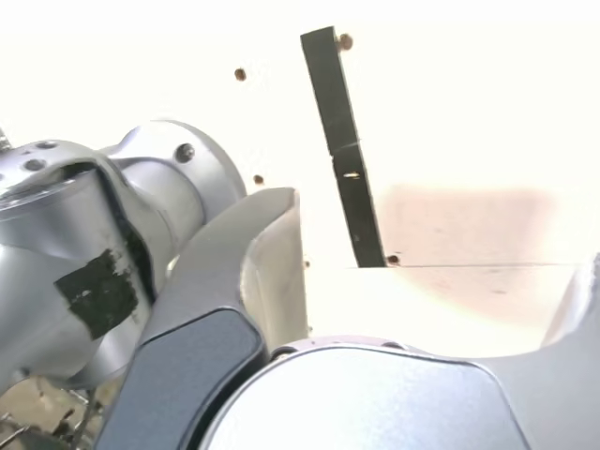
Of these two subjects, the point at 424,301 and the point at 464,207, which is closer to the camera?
the point at 464,207

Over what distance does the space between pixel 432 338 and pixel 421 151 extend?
0.144 meters

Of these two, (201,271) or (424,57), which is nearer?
(201,271)

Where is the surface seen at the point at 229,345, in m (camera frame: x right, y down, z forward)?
(-0.012, 0.021, 0.065)

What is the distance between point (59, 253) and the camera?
0.532 feet

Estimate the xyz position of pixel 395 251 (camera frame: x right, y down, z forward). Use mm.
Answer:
(64, 17, 240)

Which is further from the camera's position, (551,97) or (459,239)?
(459,239)

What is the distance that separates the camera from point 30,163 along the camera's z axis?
0.515 feet

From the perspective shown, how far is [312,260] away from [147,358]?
0.668ft

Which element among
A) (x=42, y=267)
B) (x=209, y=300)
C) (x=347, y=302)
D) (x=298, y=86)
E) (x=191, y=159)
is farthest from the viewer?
(x=347, y=302)

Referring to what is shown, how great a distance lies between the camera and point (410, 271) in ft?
0.799

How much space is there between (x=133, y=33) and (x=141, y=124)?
5.7cm

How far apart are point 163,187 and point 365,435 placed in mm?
202

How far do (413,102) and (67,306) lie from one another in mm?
195

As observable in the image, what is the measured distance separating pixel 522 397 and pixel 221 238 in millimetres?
68

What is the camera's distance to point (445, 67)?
0.177m

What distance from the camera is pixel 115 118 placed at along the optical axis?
25.9 cm

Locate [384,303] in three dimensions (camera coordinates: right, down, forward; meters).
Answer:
(0.063, 0.056, 0.265)

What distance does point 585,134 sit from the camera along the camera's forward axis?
17.2 cm

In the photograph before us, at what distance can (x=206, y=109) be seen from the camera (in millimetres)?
232

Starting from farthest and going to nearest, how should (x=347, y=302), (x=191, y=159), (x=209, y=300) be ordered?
(x=347, y=302) → (x=191, y=159) → (x=209, y=300)

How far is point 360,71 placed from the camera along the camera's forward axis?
19.1 centimetres

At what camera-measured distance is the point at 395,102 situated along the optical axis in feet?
0.632
